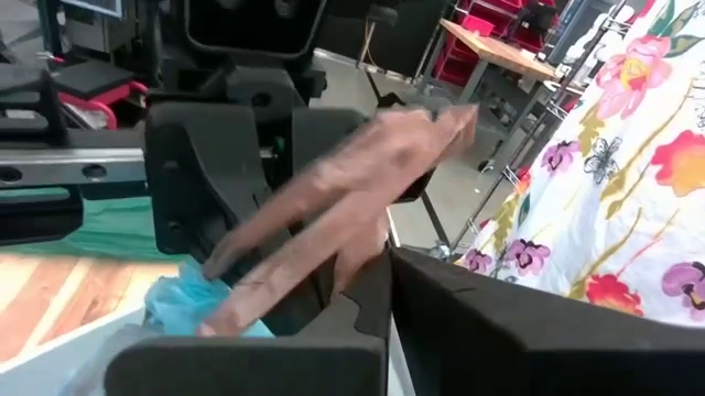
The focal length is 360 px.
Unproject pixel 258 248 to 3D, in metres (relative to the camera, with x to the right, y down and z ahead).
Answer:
(-0.028, 0.014, 0.105)

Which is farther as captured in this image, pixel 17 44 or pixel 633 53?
pixel 17 44

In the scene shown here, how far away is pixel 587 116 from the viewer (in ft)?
4.214

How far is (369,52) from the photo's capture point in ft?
15.021

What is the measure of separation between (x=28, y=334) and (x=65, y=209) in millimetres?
486

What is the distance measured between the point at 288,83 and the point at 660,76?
1.399m

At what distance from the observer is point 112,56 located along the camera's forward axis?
2.218 meters

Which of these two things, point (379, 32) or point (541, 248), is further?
point (379, 32)

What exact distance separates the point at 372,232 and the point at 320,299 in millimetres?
26

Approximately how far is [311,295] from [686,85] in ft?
4.498

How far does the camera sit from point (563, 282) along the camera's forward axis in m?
1.249

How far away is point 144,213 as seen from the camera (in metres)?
0.582

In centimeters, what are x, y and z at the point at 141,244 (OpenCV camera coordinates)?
(-34.2, 7.3, 57.0)

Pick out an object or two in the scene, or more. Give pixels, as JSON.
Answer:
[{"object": "paper", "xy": [185, 306]}]

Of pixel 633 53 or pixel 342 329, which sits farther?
pixel 633 53

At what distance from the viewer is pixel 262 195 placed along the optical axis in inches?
4.23

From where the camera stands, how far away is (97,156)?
0.108 metres

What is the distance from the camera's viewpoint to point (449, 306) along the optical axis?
0.065 metres
